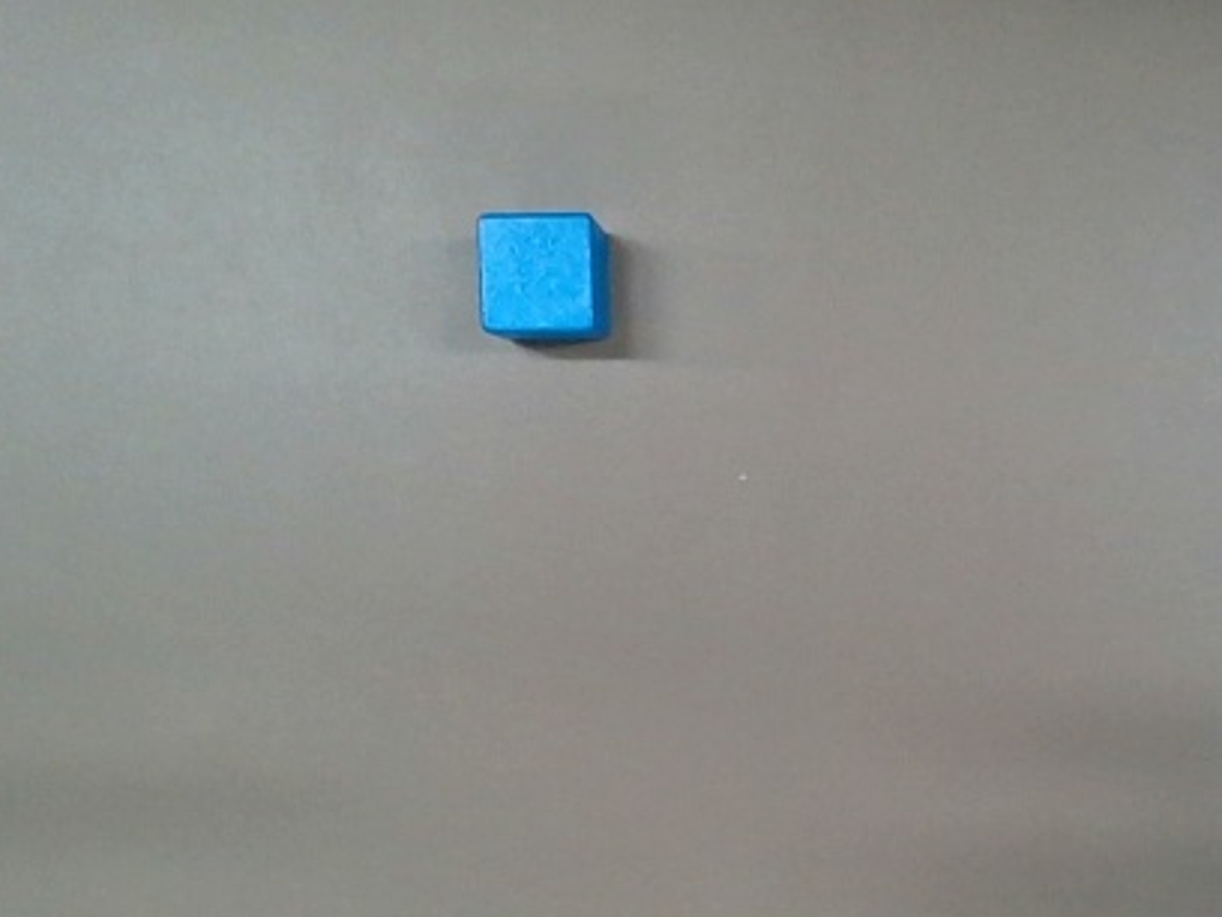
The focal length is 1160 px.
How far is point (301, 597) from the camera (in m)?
0.56
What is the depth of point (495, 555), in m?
0.56
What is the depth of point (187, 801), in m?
0.58
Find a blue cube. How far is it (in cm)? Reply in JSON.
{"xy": [543, 277], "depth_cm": 49.1}
